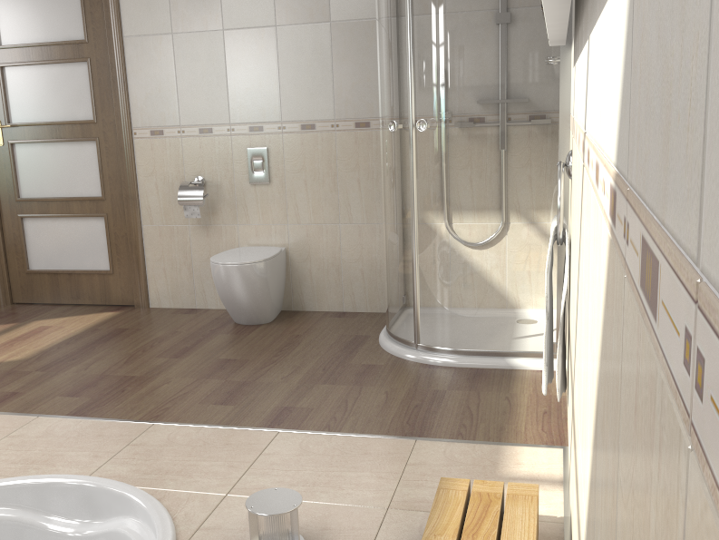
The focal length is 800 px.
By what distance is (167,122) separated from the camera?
4.58 metres

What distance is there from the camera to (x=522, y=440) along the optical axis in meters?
2.73

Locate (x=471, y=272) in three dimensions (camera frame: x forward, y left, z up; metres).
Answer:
(3.46, -0.48, -0.01)

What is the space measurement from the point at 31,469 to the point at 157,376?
3.12ft

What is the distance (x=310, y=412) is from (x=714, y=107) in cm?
288

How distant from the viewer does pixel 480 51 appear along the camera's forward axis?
10.7 feet

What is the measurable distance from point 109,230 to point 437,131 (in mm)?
2353

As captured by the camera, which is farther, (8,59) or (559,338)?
(8,59)

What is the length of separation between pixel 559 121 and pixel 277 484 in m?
1.82

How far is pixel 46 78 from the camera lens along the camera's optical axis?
473 centimetres

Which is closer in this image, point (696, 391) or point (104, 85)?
point (696, 391)

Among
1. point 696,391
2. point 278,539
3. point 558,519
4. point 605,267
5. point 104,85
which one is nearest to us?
point 696,391

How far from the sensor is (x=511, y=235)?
339 cm

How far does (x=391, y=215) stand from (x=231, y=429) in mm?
1280

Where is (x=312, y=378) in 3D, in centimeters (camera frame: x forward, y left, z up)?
(346, 20, -47)

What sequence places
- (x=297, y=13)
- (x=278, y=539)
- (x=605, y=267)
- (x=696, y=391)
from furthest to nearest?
(x=297, y=13)
(x=278, y=539)
(x=605, y=267)
(x=696, y=391)

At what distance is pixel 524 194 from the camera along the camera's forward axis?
334 centimetres

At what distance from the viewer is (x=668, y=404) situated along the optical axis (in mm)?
350

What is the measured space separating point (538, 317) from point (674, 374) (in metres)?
3.16

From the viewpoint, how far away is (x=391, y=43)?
349 cm

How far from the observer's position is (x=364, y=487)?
2.43 m

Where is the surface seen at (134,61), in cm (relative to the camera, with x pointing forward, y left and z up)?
(455, 127, 118)

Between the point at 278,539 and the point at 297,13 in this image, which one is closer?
the point at 278,539
